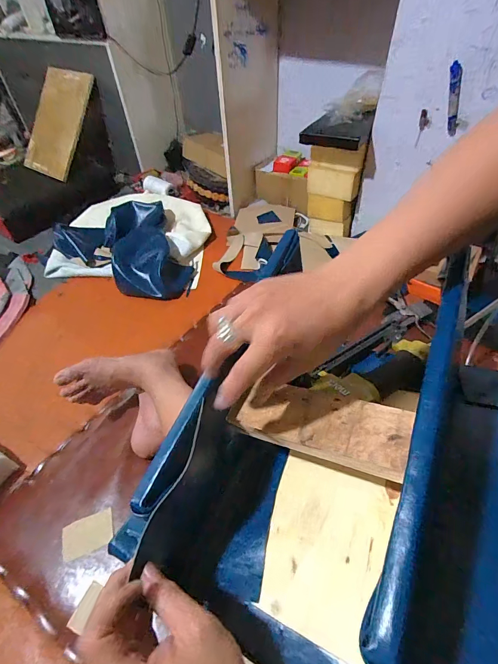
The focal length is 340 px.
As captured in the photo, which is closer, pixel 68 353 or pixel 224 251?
pixel 68 353

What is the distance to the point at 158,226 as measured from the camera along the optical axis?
3.677 feet

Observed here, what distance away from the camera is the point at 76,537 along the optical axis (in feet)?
1.905

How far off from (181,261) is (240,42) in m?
0.620

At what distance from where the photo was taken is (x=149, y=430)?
646mm

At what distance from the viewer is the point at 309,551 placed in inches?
12.91

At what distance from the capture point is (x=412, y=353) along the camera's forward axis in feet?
1.491

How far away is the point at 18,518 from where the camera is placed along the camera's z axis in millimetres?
617

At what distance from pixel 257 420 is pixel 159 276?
2.296ft

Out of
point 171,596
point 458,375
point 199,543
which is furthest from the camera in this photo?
point 458,375

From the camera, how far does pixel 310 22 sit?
87.2 cm

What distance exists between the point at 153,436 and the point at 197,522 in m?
0.293

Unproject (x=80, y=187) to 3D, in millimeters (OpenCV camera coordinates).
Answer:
(-704, -606, 1403)

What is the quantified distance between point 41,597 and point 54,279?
829 millimetres

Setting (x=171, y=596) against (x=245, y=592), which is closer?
(x=171, y=596)

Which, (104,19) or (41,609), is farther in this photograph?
(104,19)

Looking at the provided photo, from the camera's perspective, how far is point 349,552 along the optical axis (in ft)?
1.052

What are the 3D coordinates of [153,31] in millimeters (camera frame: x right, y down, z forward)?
(-301, -943, 1053)

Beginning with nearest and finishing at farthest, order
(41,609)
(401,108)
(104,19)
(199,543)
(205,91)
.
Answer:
(199,543) < (41,609) < (401,108) < (104,19) < (205,91)

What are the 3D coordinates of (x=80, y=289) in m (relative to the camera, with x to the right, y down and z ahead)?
(-0.500, -0.125, 0.993)

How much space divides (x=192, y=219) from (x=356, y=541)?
1.075 metres

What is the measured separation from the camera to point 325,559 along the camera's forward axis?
32.0cm

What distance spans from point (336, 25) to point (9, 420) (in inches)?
48.52
